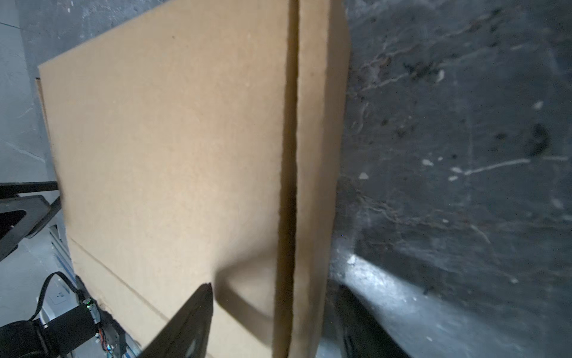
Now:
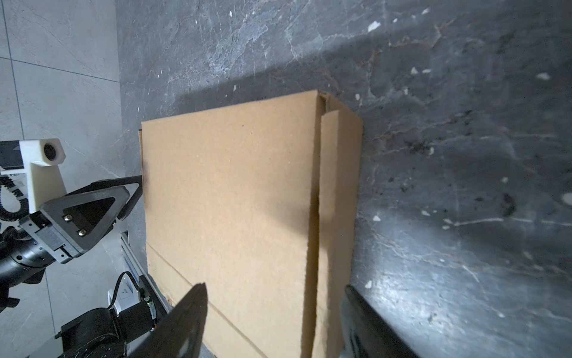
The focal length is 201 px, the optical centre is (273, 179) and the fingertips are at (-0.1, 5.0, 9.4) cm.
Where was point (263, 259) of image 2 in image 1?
[215, 242]
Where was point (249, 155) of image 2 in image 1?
[186, 85]
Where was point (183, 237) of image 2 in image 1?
[105, 222]
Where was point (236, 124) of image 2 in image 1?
[164, 37]
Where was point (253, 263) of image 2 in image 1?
[202, 248]
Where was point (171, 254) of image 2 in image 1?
[97, 246]
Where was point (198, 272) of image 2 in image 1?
[132, 266]
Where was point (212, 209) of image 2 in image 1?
[141, 179]
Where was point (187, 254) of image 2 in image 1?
[115, 245]
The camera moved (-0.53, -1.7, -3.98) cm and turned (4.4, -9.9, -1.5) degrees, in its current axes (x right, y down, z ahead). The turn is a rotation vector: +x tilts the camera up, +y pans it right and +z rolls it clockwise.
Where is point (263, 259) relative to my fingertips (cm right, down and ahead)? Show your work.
In image 1: (215, 242)
Lens distortion: small
Corrected for the turn = (215, 242) rotated by (-4.4, 9.9, 1.5) degrees = (248, 256)
Disparity in x = 248 - 263 = -15 px
Pixels from centre = 248 - 273 = -25 px
Depth = (focal length × move right - pixels from centre × move ahead) / disparity = (201 × (-0.53) - (-25) × (-3.98)) / (-15) = (-106.53 - 99.5) / (-15) = -206.03 / (-15) = 13.7 cm
Right of the camera ≈ -0.7 cm
Down from the camera ≈ 5.1 cm
From the fingertips = (right, down, depth) - fingertips = (-0.7, 5.1, 13.7) - (-0.1, 5.0, 9.4) = (-0.6, 0.1, 4.3) cm
Between the fingers? no
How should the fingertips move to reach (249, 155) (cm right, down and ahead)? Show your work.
In image 1: (186, 85)
Lens distortion: small
Corrected for the turn = (186, 85) rotated by (-4.4, 9.9, 1.5) degrees = (229, 106)
Disparity in y = 106 - 155 = -49 px
Pixels from centre = 106 - 179 = -73 px
Depth = (focal length × move down - pixels from centre × move ahead) / disparity = (201 × (-1.7) - (-73) × (-3.98)) / (-49) = (-341.7 - 290.54) / (-49) = -632.24 / (-49) = 12.9 cm
Right of the camera = (x - centre x) × depth / focal length = (249 - 273) × 12.9 / 201 = -1.5 cm
Down from the camera = (y - centre y) × depth / focal length = (155 - 179) × 12.9 / 201 = -1.5 cm
From the fingertips = (right, down, depth) - fingertips = (-1.5, -1.5, 12.9) - (-0.1, 5.0, 9.4) = (-1.4, -6.5, 3.5) cm
Between the fingers? no
